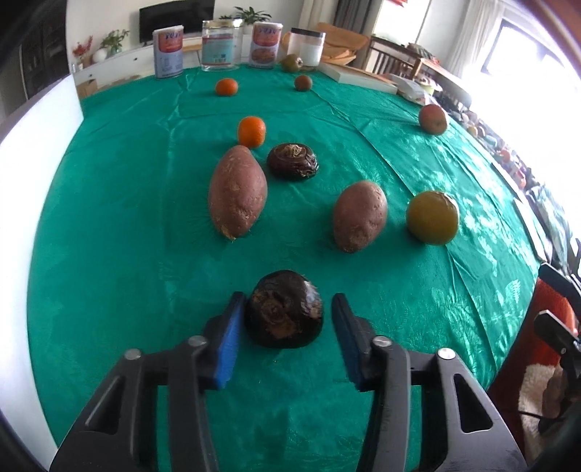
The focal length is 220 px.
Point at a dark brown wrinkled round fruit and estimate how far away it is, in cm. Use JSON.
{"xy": [284, 314], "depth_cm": 10.2}
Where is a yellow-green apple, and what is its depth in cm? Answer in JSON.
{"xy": [432, 217], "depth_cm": 15.6}
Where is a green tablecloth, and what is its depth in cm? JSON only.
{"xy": [109, 254], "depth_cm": 12.4}
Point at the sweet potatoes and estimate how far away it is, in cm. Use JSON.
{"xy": [238, 192], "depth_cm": 13.0}
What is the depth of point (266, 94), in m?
0.302
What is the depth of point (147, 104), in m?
0.250
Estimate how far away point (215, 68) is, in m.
0.354
